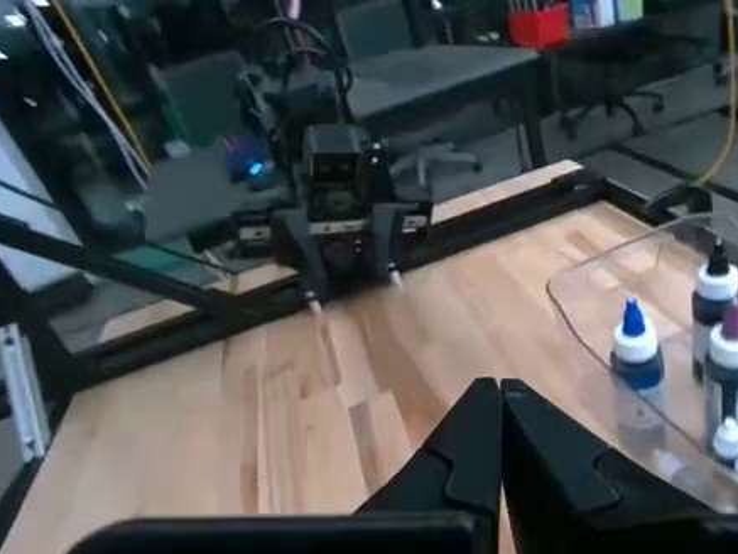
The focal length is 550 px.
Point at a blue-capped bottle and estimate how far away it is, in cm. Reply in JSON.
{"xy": [635, 352], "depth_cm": 35.1}
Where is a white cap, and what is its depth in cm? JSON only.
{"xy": [730, 433], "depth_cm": 33.8}
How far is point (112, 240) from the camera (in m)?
3.463
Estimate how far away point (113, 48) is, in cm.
318.9
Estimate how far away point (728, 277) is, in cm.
37.9
